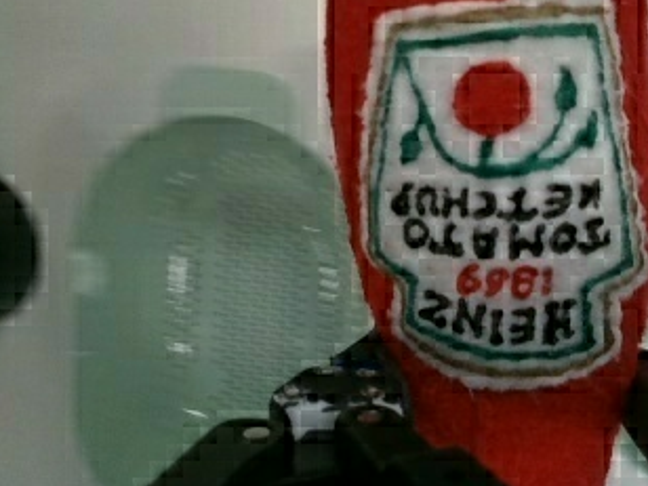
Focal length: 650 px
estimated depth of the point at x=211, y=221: 417 millimeters
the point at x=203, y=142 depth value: 420 millimeters
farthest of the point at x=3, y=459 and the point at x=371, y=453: the point at x=3, y=459
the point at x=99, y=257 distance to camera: 417 millimeters
